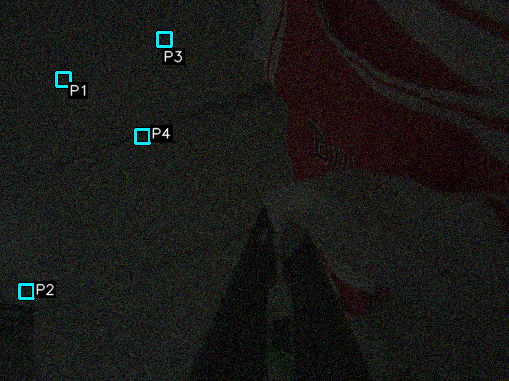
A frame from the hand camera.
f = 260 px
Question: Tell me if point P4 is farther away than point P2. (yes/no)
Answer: no

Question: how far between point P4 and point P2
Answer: roughly 119.4 cm

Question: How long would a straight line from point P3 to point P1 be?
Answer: roughly 23.7 cm

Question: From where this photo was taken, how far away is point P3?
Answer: roughly 57.2 cm

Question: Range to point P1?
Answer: roughly 57.5 cm

